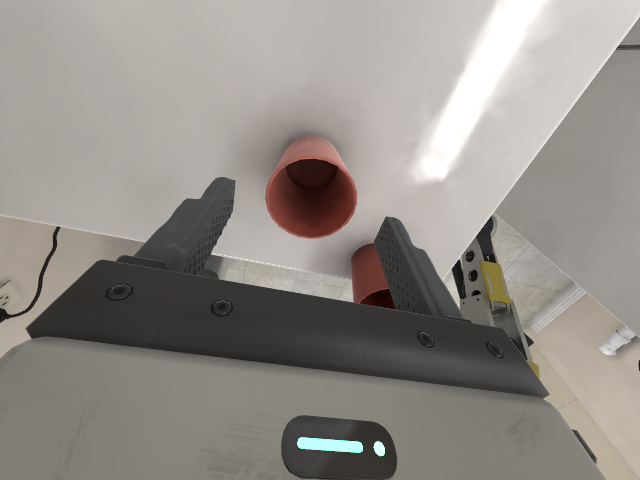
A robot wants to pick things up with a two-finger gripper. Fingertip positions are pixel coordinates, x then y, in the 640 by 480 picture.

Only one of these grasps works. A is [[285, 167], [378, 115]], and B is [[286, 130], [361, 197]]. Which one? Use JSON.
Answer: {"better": "B", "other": "finger_hits_object"}

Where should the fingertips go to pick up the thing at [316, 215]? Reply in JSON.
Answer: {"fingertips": [[263, 166], [359, 168]]}

